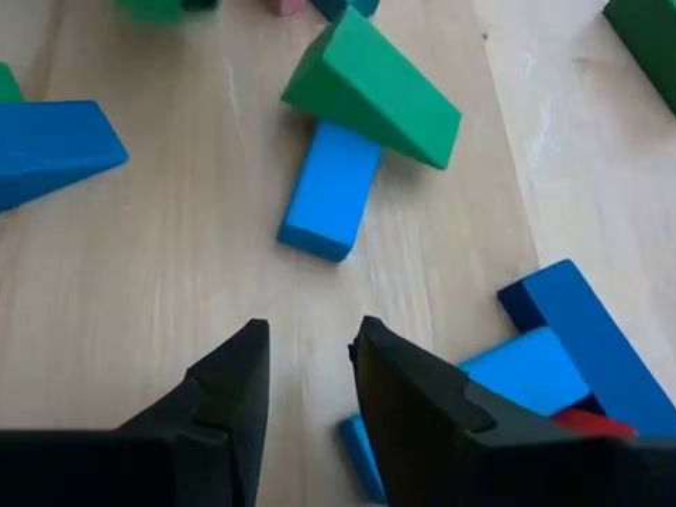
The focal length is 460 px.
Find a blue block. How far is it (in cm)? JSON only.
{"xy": [327, 189], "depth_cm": 15.3}
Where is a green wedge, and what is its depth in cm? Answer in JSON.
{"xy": [373, 85], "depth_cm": 15.2}
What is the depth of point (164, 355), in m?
0.139
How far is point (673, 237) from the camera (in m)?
0.188
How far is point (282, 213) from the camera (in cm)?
16.4
